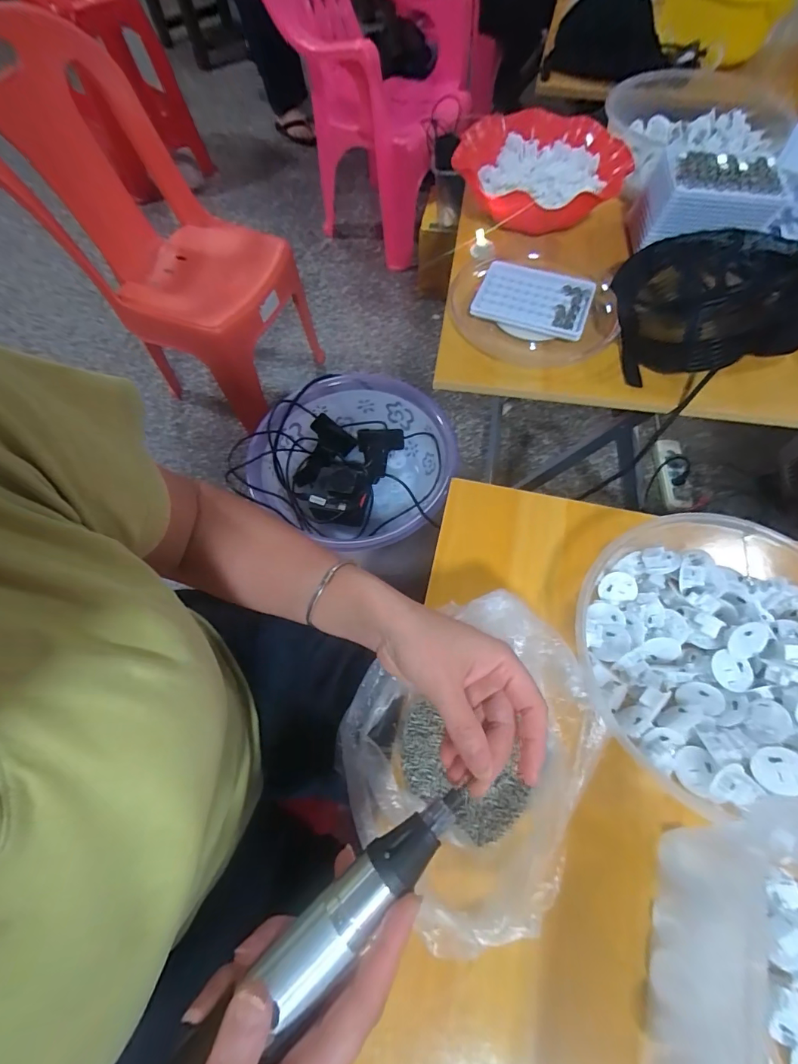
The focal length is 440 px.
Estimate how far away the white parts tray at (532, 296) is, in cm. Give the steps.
Opposite edges: (475, 292), (587, 318)
Actual size ≈ 14.0 cm
Size in pixels = sqrt((587 - 475)^2 + (318 - 292)^2) = 115 px
Distance = focal length * actual size / size in pixels = 440 * 14.0 / 115 = 53.6 cm
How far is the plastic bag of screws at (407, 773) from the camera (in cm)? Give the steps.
Opposite edges: (470, 601), (470, 958)
Actual size ≈ 27.0 cm
Size in pixels = 958 - 601 = 357 px
Distance = focal length * actual size / size in pixels = 440 * 27.0 / 357 = 33.3 cm
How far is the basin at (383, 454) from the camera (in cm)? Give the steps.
Opposite edges: (243, 463), (458, 463)
Actual size ≈ 33.3 cm
Size in pixels = 458 - 243 = 215 px
Distance = focal length * actual size / size in pixels = 440 * 33.3 / 215 = 68.1 cm
